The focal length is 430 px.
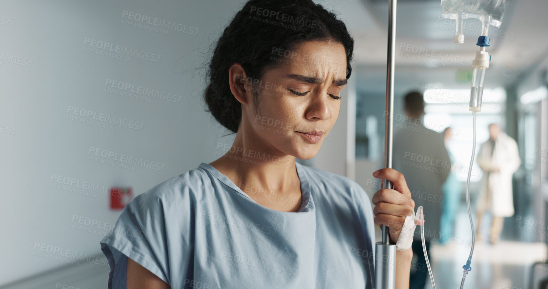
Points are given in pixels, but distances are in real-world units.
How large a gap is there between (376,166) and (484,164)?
4.85 feet

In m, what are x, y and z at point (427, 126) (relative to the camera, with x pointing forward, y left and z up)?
(3.03, -1.09, 0.13)

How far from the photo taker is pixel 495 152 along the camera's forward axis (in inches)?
224

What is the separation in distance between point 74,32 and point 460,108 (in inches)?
414

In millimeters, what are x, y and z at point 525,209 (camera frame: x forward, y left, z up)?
(7686, -4547, -1182)

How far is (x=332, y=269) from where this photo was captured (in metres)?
0.91

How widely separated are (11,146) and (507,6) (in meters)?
4.21

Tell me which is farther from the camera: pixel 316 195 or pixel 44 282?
pixel 44 282

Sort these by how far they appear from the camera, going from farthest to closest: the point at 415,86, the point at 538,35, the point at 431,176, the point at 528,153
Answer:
the point at 415,86 > the point at 528,153 > the point at 538,35 > the point at 431,176

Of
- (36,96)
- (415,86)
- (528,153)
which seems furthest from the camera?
(415,86)

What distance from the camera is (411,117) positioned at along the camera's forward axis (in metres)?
3.10

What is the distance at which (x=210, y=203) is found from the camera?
86cm

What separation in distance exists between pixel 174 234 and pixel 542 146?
654 cm

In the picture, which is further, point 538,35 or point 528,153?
point 528,153

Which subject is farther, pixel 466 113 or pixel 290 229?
pixel 466 113

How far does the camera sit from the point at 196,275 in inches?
31.5

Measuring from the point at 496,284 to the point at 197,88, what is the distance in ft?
9.41

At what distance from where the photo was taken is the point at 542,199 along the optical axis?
5259 millimetres

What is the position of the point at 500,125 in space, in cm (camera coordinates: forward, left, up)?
(925, -493, 42)

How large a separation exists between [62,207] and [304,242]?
1259 millimetres

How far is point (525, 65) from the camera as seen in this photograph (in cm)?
690

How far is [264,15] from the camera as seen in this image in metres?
0.87

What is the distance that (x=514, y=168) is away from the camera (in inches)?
225
